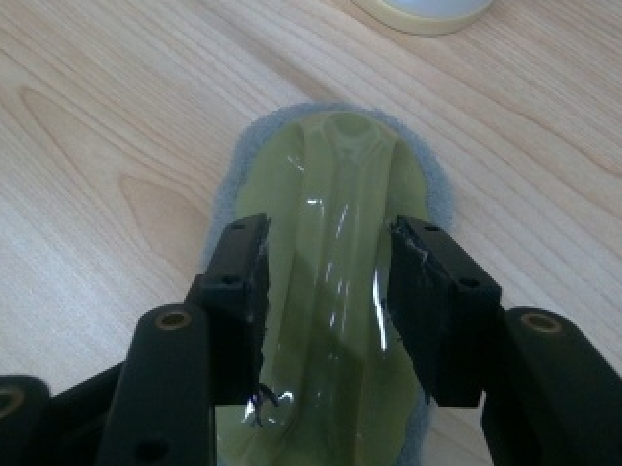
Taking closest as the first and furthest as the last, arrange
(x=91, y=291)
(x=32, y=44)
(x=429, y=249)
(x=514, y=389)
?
(x=514, y=389) < (x=429, y=249) < (x=91, y=291) < (x=32, y=44)

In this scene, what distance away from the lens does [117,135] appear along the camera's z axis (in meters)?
0.166

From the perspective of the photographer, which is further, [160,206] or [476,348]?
[160,206]

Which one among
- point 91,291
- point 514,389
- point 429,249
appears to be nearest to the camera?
point 514,389

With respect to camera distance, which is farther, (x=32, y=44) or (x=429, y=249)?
(x=32, y=44)

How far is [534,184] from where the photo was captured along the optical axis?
0.567ft

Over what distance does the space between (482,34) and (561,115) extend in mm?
47

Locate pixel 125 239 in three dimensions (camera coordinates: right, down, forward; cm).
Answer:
(-7.0, 0.3, 15.7)

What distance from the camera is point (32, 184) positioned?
0.160 meters

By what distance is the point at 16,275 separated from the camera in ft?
0.499

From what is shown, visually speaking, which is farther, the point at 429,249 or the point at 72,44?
the point at 72,44

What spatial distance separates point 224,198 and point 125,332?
0.061 m

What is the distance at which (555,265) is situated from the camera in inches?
6.54

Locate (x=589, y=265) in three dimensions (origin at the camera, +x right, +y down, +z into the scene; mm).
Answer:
(105, 12, 167)

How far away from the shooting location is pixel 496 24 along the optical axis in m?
0.188

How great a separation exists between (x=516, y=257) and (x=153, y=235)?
137 millimetres

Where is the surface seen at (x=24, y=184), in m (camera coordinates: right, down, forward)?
(-0.111, -0.019, 0.160)

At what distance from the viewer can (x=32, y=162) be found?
162 mm

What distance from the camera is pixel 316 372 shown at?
9.7cm

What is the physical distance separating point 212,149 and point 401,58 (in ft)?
0.289

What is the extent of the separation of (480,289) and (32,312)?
151mm

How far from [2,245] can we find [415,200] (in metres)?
0.149

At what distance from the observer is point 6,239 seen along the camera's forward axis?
0.155 m
